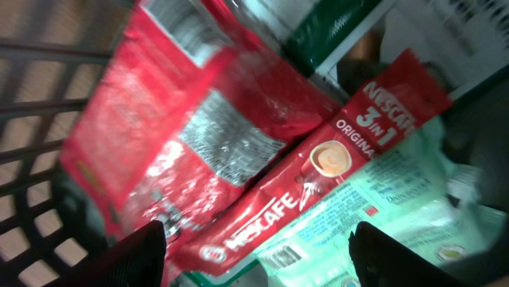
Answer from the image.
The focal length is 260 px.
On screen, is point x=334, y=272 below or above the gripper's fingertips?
below

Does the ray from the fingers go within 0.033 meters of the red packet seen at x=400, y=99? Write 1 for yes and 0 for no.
0

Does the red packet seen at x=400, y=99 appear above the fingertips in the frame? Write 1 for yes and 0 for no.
1

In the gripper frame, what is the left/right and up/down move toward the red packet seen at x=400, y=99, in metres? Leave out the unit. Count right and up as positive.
0.058, 0.043

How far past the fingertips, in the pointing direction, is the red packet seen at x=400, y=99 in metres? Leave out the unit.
0.028

